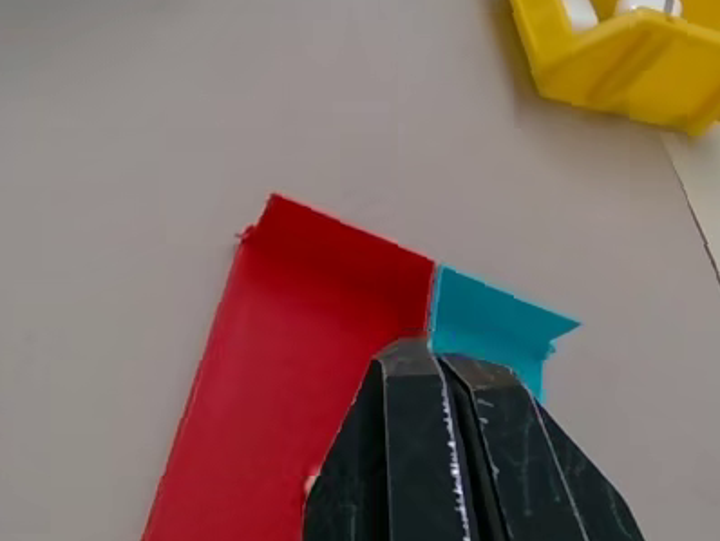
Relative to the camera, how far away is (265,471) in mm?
245

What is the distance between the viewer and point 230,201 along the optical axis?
0.998 feet

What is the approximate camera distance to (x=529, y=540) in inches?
2.23

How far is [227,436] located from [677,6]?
0.379 metres

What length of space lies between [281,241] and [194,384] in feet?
0.228

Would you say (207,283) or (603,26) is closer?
(207,283)

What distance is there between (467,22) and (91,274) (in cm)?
29.0

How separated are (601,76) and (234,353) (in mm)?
279

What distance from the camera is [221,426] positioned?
248 mm

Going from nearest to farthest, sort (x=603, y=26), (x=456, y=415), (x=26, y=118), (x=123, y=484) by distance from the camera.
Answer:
(x=456, y=415) → (x=123, y=484) → (x=26, y=118) → (x=603, y=26)

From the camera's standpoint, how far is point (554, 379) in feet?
1.039

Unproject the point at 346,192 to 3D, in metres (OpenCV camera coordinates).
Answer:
(-0.006, -0.035, 0.332)

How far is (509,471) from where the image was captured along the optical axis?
63 mm

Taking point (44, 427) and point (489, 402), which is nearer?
point (489, 402)

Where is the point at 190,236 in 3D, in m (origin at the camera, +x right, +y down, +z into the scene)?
(-0.066, -0.013, 0.288)

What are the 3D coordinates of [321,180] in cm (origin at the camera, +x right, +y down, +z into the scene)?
(-1.7, -4.1, 33.0)

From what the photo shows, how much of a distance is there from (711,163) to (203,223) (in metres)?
0.358

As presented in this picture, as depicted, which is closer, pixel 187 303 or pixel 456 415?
pixel 456 415

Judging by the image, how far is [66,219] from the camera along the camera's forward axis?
0.892 feet

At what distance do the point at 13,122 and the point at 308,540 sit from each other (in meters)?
0.275

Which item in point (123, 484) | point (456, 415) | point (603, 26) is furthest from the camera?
point (603, 26)

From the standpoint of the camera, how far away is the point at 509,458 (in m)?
0.064

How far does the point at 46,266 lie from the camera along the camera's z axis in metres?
0.259
